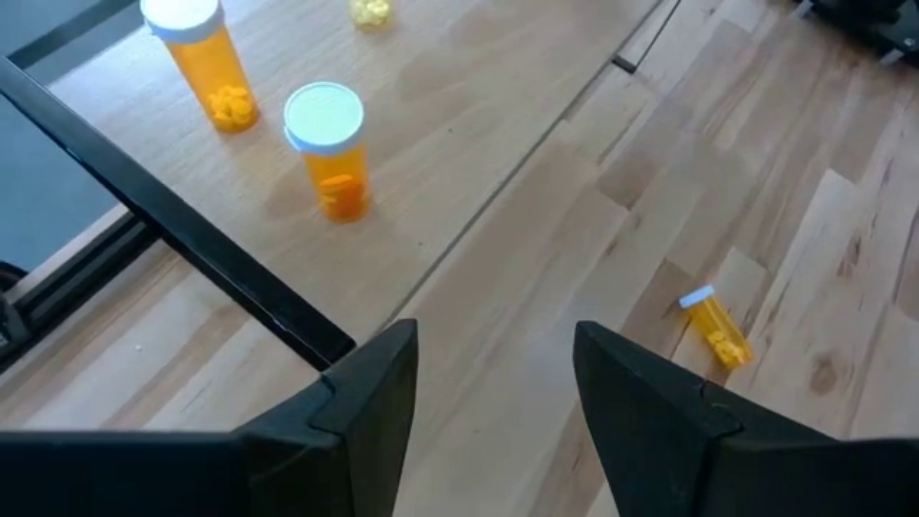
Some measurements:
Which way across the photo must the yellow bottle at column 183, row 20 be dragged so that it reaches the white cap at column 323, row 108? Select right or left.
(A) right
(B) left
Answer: A
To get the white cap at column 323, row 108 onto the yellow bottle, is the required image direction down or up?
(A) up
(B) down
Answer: A
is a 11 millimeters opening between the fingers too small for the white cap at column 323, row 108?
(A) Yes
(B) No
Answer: A
